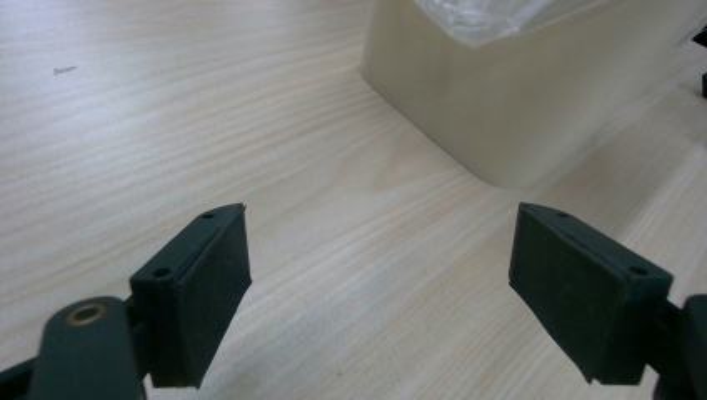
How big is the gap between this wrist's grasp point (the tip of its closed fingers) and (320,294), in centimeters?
5.0

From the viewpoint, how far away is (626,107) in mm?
302

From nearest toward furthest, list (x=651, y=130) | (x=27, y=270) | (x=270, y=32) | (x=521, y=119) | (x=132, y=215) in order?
(x=27, y=270), (x=132, y=215), (x=521, y=119), (x=270, y=32), (x=651, y=130)

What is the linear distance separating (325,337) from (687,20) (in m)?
0.18

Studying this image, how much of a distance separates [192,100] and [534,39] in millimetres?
171

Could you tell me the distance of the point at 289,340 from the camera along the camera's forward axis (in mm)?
130

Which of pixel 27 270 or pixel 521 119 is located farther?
pixel 521 119

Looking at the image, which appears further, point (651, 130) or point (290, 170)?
point (651, 130)

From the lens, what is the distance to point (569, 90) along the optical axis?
15.3 cm

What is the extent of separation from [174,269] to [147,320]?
10mm

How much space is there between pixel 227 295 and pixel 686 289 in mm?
228

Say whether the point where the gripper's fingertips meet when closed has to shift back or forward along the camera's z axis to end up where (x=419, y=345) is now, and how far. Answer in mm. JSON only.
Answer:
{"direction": "forward", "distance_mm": 26}

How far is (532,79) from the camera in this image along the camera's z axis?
0.16m

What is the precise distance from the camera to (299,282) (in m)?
0.14

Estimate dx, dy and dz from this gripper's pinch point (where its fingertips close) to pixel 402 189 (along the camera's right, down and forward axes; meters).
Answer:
(0.016, -0.012, 0.076)

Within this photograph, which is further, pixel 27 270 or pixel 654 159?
pixel 654 159

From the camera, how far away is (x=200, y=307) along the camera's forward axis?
2.83 inches

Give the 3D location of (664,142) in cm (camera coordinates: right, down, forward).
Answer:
(24.4, -4.4, 27.9)

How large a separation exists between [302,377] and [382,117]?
6.09 inches

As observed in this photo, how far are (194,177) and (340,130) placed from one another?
8.4 cm

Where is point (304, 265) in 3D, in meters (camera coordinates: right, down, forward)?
(-0.020, 0.028, 0.150)

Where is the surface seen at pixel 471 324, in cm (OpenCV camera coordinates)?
(4.9, 5.2, 14.9)

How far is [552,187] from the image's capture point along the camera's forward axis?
0.22m

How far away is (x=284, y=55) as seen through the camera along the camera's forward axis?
24.5cm

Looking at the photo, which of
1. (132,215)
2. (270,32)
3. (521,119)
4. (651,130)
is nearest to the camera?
(132,215)

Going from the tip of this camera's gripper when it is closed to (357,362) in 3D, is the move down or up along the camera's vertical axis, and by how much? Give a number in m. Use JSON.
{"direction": "down", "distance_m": 0.052}

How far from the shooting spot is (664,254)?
0.656 feet
